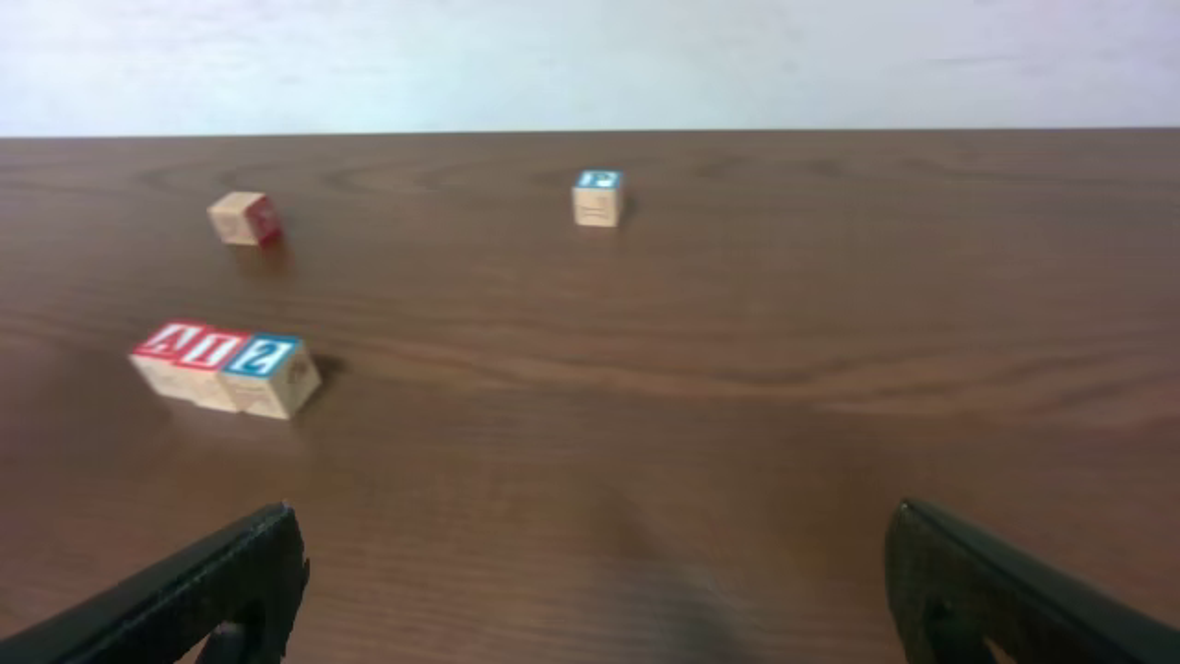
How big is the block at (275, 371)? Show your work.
Actual size ≈ 4.6 cm
Edge pixels: (242, 409), (301, 343)
Size in pixels = √((301 - 242)² + (409 - 343)²) = 89 px
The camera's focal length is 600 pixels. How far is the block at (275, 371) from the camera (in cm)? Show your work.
Depth = focal length · actual size / size in pixels = 600 · 4.6 / 89 = 31.0 cm
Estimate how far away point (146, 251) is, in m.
0.457
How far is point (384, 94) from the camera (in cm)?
62.8
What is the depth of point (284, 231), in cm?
46.7
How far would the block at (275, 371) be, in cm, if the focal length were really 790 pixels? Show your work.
Depth = focal length · actual size / size in pixels = 790 · 4.6 / 89 = 40.8 cm
